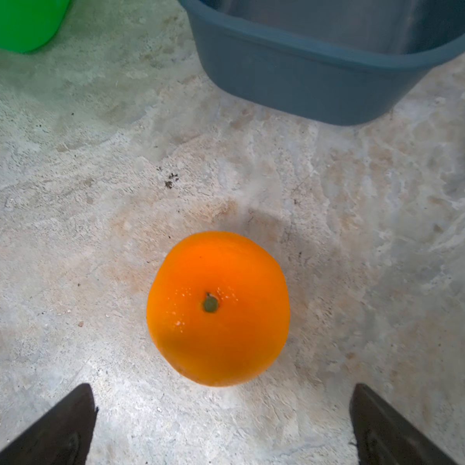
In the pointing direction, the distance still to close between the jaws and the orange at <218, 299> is 3.4 cm.
